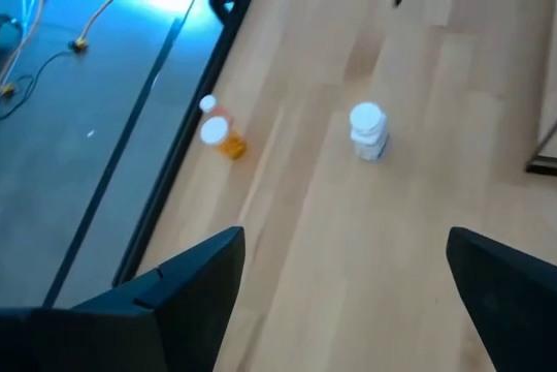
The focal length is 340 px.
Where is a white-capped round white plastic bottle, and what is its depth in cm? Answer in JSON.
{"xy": [369, 134], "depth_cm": 41.9}
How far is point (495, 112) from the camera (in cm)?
45.2
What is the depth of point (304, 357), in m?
0.417
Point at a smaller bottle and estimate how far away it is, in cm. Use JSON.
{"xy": [219, 135], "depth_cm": 49.1}
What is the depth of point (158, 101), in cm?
189.7
